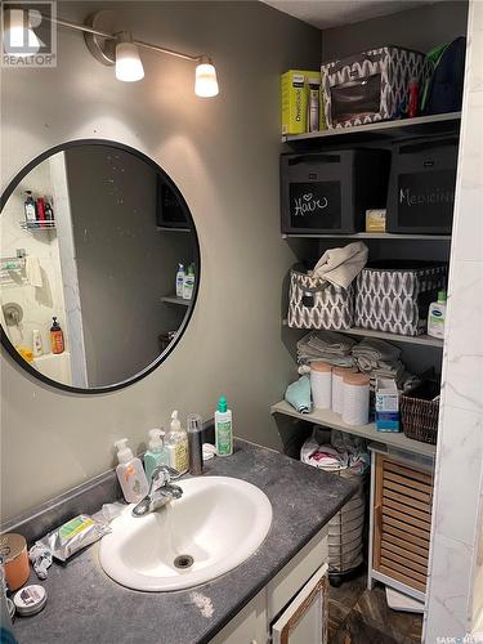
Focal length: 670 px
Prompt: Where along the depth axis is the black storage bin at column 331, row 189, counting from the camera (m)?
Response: 2.32

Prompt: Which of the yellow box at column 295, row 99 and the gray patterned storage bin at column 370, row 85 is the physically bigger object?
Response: gray patterned storage bin

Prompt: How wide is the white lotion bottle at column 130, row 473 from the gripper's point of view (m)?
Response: 0.08

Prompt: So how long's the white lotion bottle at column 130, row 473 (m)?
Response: 0.19

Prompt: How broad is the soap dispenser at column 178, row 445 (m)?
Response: 0.06

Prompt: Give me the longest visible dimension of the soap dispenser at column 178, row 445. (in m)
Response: 0.19

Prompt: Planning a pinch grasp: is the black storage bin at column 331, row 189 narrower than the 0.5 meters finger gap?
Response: yep

